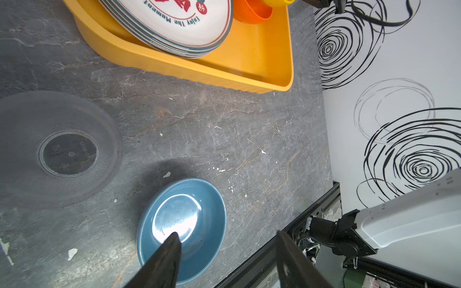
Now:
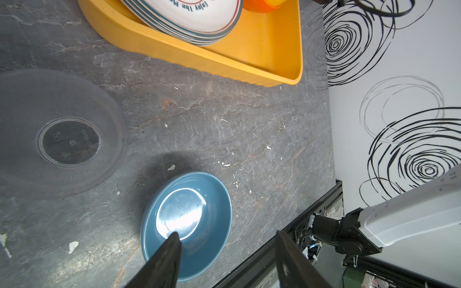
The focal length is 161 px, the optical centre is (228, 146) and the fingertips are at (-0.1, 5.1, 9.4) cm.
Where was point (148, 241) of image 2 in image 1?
[144, 247]
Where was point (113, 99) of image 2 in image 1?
[108, 113]
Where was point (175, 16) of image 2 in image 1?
[167, 32]
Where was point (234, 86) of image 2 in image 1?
[227, 94]
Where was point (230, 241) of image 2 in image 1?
[227, 245]
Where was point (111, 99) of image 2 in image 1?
[106, 115]
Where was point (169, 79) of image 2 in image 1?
[164, 90]
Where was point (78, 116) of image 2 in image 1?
[76, 129]
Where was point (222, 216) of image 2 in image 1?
[217, 221]
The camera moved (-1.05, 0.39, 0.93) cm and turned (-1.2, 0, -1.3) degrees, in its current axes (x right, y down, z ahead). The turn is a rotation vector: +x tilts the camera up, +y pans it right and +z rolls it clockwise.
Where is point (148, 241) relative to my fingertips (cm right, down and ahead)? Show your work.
Match in image 1: (144, 247)
Lens distortion: small
Corrected for the turn = (144, 247) rotated by (1.2, 0, 1.3) degrees = (143, 240)
Shift in x = 143 − 148 = -5 px, too small to triangulate
Estimated depth ≈ 16.7 cm
Right of the camera ≈ -8.3 cm
Down from the camera ≈ 9.2 cm
Offset = (right, down, depth) − fingertips = (-8.3, 9.2, 16.7) − (-0.1, 5.1, 9.4) = (-8.2, 4.1, 7.3) cm
Between the fingers? no
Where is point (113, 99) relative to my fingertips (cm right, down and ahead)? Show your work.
Match in image 1: (108, 113)
Lens distortion: small
Corrected for the turn = (108, 113) rotated by (1.2, 0, 1.3) degrees = (108, 107)
Shift in y = 107 − 99 = 8 px, too small to triangulate
Estimated depth ≈ 18.1 cm
Right of the camera ≈ -12.9 cm
Down from the camera ≈ -5.0 cm
Offset = (right, down, depth) − fingertips = (-12.9, -5.0, 18.1) − (-0.1, 5.1, 9.4) = (-12.8, -10.1, 8.7) cm
Between the fingers? no
